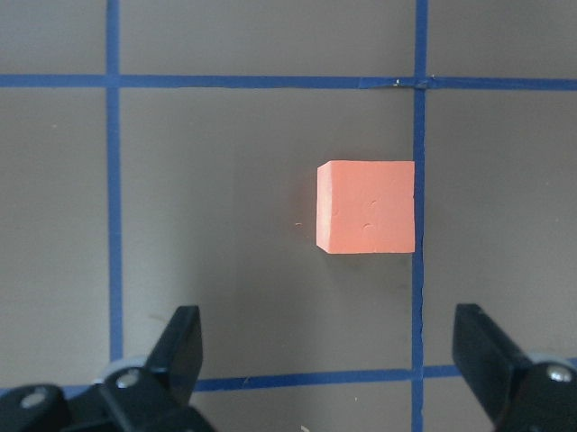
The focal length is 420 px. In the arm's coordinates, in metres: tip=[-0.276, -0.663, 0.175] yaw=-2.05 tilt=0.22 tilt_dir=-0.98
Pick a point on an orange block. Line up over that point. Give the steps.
Orange block: pixel (365, 207)
Spot straight below the gripper: (291, 260)
Error right in the image ~ 0.045 m
Error up in the image ~ 0.041 m
Image right, in the arm's axes = (cos(yaw), sin(yaw)) = (cos(-2.05), sin(-2.05)) = (-0.461, -0.887)
Image up, in the arm's axes = (-sin(yaw), cos(yaw)) = (0.887, -0.461)
Move = error right * image right + error up * image up = 0.045 * (-0.461, -0.887) + 0.041 * (0.887, -0.461) = (0.016, -0.059) m
New position = tip + move = (-0.276, -0.663) + (0.016, -0.059) = (-0.260, -0.722) m
Length of the move = sqrt(0.016**2 + (-0.059)**2) = 0.061 m
Lined up to begin with (within 0.02 m)? 0.061 >= 0.02, so no
